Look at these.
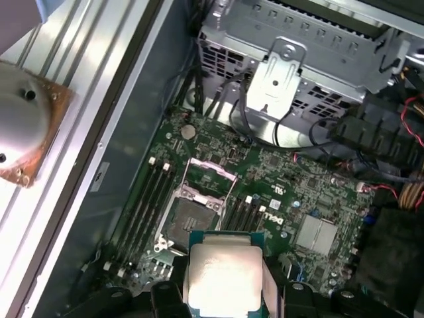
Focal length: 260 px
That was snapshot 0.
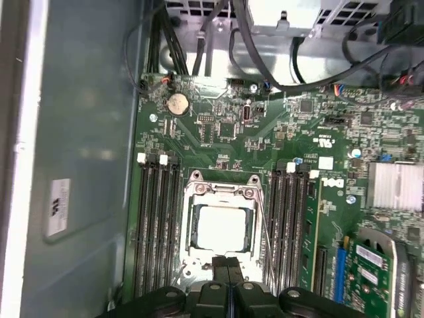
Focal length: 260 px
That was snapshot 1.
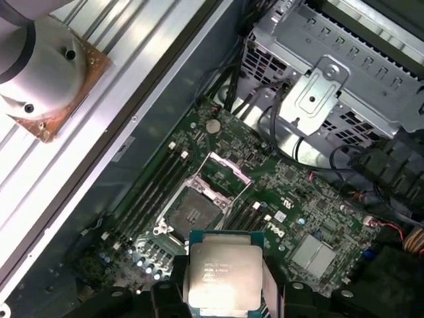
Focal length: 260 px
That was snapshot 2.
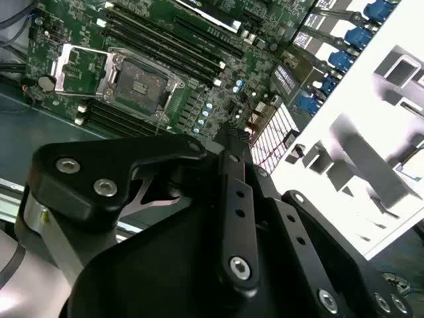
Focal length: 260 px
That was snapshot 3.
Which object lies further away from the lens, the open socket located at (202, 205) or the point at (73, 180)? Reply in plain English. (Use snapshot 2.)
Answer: The open socket located at (202, 205) is the more distant one.
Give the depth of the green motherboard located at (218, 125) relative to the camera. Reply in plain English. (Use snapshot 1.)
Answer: I'd say 25.4 cm.
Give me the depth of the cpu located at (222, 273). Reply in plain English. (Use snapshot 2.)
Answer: Roughly 15.1 cm.
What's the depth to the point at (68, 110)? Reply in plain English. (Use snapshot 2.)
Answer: Roughly 38.1 cm from the viewpoint.
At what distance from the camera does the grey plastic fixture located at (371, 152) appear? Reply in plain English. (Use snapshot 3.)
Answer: 34.8 cm.
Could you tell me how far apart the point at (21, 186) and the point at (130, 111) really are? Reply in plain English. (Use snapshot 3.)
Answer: About 16.1 cm.
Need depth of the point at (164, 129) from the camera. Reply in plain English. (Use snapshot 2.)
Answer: It's roughly 32.5 cm from the lens.
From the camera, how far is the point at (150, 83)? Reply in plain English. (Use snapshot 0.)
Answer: It's 26.3 cm away.
